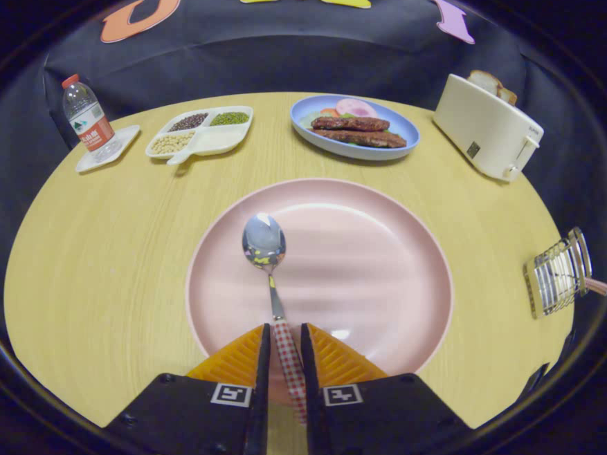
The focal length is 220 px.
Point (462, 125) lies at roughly 29.3 centimeters from the camera.
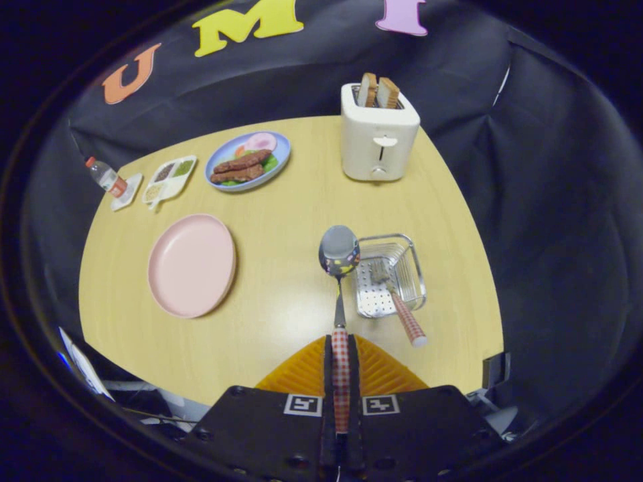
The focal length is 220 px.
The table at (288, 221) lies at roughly 39.0 centimeters from the camera.
